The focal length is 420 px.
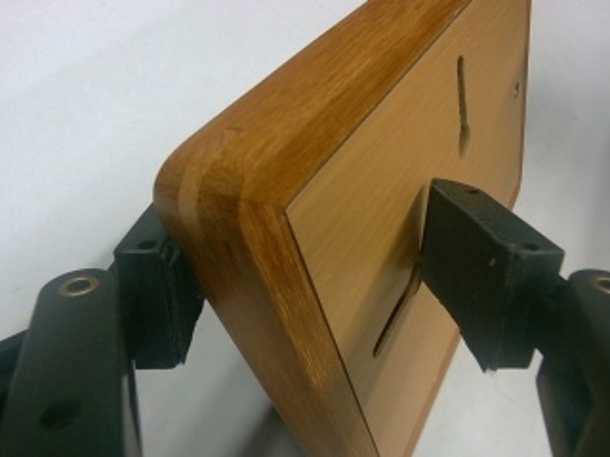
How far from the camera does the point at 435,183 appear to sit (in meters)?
0.10

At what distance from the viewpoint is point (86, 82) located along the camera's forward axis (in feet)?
0.62

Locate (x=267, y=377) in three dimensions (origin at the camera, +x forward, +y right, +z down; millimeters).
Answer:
(92, -8, 33)

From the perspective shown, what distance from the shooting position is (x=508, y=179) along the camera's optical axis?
0.20 m

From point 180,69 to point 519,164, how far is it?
0.18 m

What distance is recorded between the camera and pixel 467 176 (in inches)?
5.54

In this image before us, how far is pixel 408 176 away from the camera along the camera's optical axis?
0.09 m

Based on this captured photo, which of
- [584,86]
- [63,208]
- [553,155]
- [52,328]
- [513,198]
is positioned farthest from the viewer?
[584,86]

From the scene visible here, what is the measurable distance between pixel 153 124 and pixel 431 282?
146 millimetres

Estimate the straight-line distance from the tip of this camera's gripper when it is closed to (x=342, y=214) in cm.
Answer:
3.6

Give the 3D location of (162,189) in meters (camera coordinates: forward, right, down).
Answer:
(0.071, -0.025, -0.007)

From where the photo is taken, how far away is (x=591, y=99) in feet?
1.03

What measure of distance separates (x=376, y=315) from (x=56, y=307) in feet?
0.20

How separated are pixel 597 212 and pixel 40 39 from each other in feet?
1.03

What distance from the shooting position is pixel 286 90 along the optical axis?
0.263 feet

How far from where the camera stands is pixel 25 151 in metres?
0.16

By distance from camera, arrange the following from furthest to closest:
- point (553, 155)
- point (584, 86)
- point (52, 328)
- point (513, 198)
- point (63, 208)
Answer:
point (584, 86)
point (553, 155)
point (513, 198)
point (63, 208)
point (52, 328)

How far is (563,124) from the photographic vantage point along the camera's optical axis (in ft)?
0.94

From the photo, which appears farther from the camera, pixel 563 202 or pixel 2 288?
pixel 563 202

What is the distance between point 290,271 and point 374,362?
0.04 metres

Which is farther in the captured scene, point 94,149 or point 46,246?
point 94,149

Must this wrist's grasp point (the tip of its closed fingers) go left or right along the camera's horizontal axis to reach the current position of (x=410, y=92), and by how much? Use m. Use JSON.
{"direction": "right", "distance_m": 0.021}

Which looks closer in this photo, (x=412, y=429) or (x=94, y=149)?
(x=412, y=429)

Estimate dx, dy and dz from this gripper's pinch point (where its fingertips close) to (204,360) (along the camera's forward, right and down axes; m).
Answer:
(0.034, -0.036, 0.050)

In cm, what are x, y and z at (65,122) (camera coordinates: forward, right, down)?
(17.5, -10.4, -4.6)

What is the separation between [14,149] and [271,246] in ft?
0.51

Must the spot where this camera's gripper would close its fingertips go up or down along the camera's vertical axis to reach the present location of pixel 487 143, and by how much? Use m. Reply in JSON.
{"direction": "up", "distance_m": 0.028}
